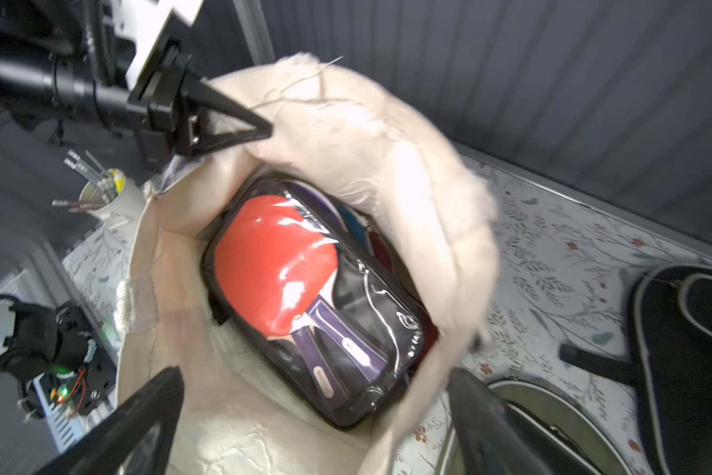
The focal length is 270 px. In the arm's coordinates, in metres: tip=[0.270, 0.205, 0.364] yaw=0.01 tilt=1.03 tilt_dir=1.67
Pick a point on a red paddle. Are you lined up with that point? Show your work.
Red paddle: at (298, 286)
Spot straight below the gripper: (349, 404)
Error right in the picture ≈ -0.053 m
Error up in the picture ≈ 0.114 m
Picture right, in the arm's axes = (cos(yaw), sin(yaw)) = (cos(0.01), sin(0.01)) = (1.000, 0.010)
Picture up, in the arm's axes = (-sin(yaw), cos(yaw)) = (-0.010, 1.000)
Move = error right · picture right + error up · picture up = -0.053 · (1.000, 0.010) + 0.114 · (-0.010, 1.000) = (-0.054, 0.113) m
Goal = tip + move = (0.270, 0.205) + (-0.054, 0.113) = (0.216, 0.318) m
Length of the move = √((-0.054)² + 0.113²) = 0.125 m
Lined up (within 0.02 m)? 0.125 ≥ 0.02, so no
